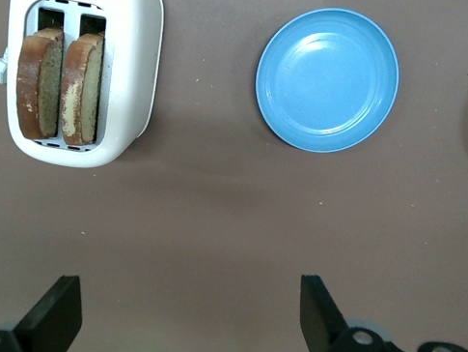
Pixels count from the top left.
Should the gripper translate right or left in the image frame to decrease separation from the crusty brown bread slice located at (41, 47)?

Left.

moving the gripper 0.2 metres forward: do the fingertips end up short of the blue plate located at (326, 81)?

Yes.

Getting the crusty brown bread slice located at (41, 47) to the blue plate located at (326, 81) means moving it which way on screen, right or left?

Right.

camera-relative depth of the blue plate located at (326, 81) versus the crusty brown bread slice located at (41, 47): closer or farther?

Farther.

